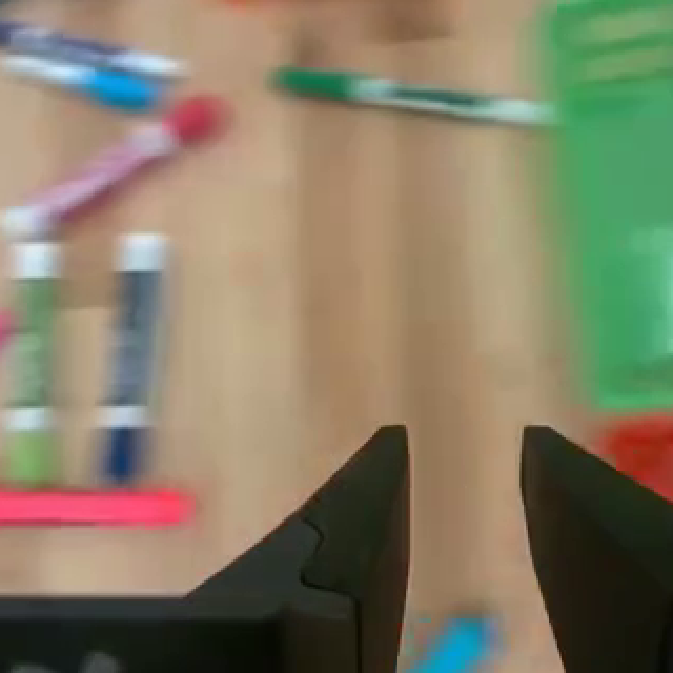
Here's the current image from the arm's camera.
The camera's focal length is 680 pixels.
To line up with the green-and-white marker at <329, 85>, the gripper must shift left.
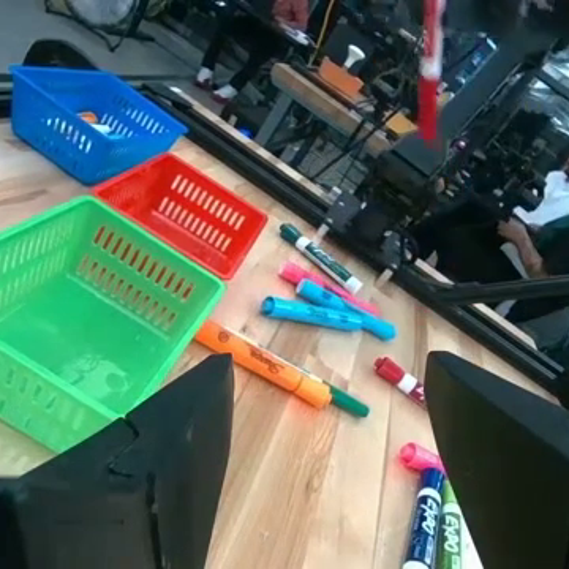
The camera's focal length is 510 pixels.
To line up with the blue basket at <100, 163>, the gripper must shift left.
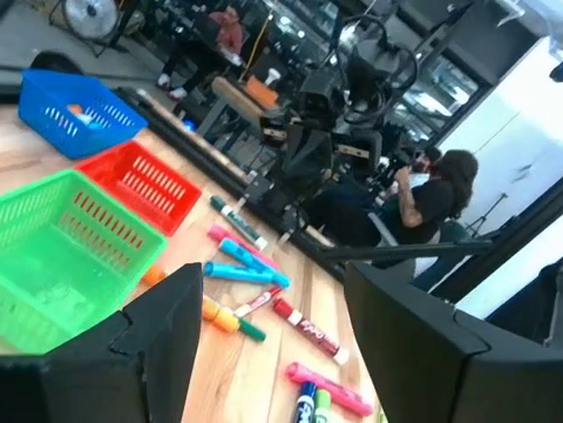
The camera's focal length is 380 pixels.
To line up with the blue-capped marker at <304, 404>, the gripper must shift right.
